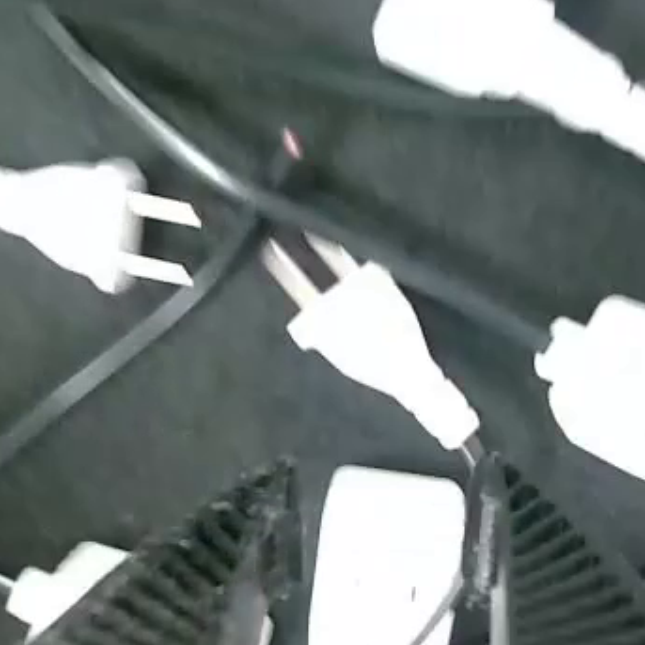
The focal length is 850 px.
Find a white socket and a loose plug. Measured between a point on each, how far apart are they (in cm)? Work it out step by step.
White socket: at (378, 583), depth ≈ 18.3 cm
Loose plug: at (371, 331), depth ≈ 16.4 cm
Difference across the image ≈ 5.3 cm
Depth difference = 18.3 - 16.4 = 1.9 cm
Straight-line distance = sqrt(difference across the image^2 + depth difference^2) = sqrt(5.3^2 + 1.9^2) = 5.6 cm
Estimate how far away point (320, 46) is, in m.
0.161
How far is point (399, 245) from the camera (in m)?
0.173
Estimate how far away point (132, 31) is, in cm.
16.2
